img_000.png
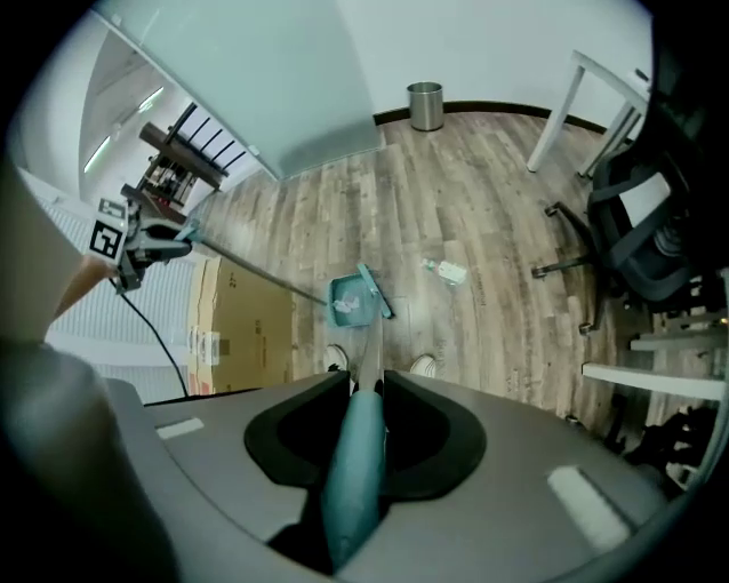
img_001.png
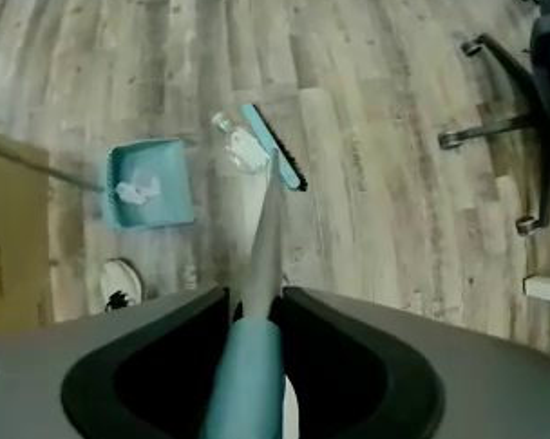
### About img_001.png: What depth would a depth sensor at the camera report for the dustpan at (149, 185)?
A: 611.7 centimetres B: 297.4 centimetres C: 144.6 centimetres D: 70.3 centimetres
D

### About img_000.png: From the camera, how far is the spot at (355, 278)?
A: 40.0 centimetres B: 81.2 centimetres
B

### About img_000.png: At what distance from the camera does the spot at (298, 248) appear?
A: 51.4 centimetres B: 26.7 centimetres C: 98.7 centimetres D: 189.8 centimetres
C

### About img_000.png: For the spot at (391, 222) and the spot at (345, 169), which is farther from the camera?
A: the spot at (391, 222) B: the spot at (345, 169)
B

